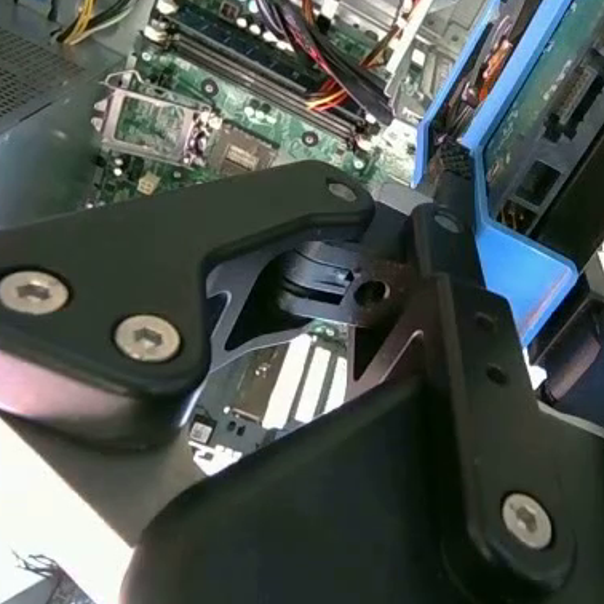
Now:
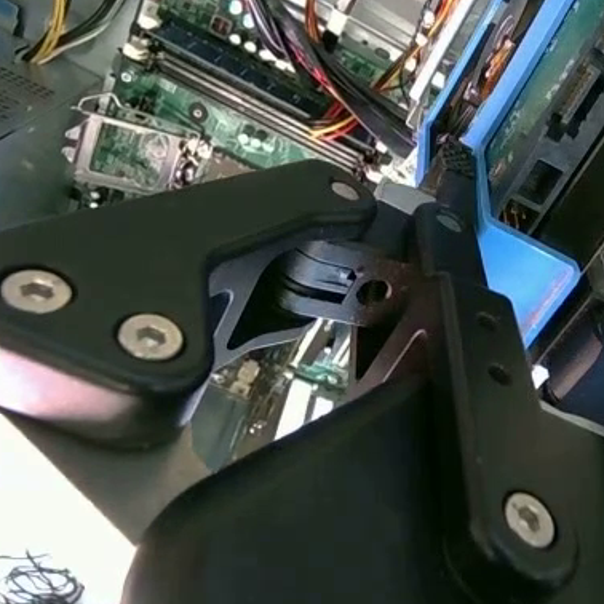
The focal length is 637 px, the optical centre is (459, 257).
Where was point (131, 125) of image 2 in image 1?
[151, 99]
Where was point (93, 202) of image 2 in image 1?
[117, 168]
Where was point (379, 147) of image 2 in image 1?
[368, 118]
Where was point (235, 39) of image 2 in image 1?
[242, 22]
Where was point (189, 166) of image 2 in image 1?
[201, 136]
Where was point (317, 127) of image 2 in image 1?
[312, 98]
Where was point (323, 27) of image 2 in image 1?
[318, 12]
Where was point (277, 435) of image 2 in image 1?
[280, 377]
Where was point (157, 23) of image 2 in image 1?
[174, 8]
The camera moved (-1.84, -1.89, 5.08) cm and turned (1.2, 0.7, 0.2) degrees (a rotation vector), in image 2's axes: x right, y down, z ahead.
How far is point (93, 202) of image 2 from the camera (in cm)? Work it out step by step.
Match in image 1: (117, 168)
Lens distortion: small
Without the rotation = (117, 168) rotated by (-1.2, -0.7, -0.2) degrees = (108, 182)
Shift in y = 182 - 202 = -20 px
Pixels from centre = 182 - 257 = -75 px
Depth = (focal length × move down - pixels from centre × move ahead) / shift = (637 × (-1.89) - (-75) × 5.08) / (-20) = (-1203.93 - (-381)) / (-20) = -822.93 / (-20) = 41.1 cm
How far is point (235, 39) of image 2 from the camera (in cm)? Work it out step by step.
Match in image 1: (242, 22)
Lens distortion: small
Without the rotation = (242, 22) rotated by (-1.2, -0.7, -0.2) degrees = (234, 37)
Shift in y = 37 - 39 = -2 px, too small to triangulate
Depth by eye ≈ 35.2 cm
